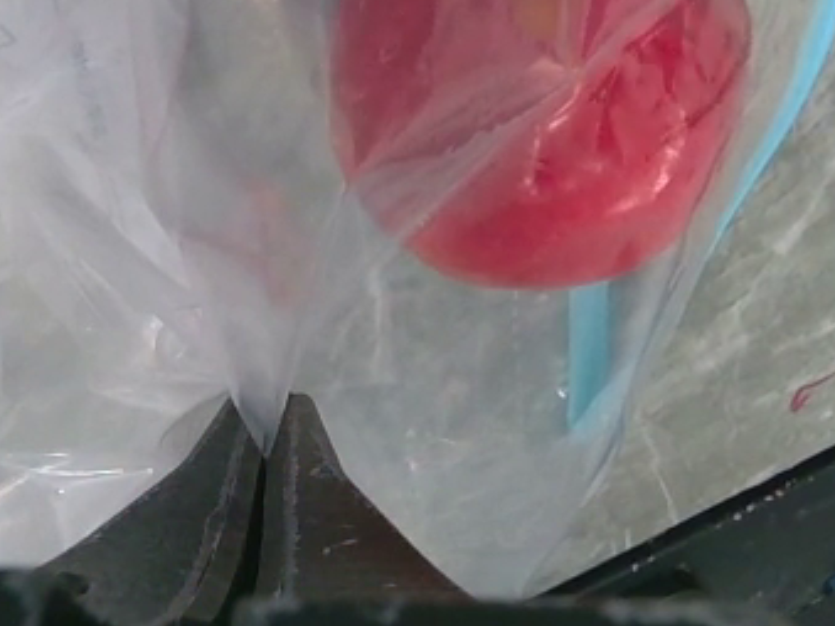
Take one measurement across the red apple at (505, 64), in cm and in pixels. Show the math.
Actual span ≈ 7.3 cm
Endpoints: (339, 22), (735, 124)
Span in pixels = √((735 - 339)² + (124 - 22)²) = 409 px
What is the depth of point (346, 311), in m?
0.247
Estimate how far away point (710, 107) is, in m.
0.163
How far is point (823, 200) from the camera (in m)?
0.255
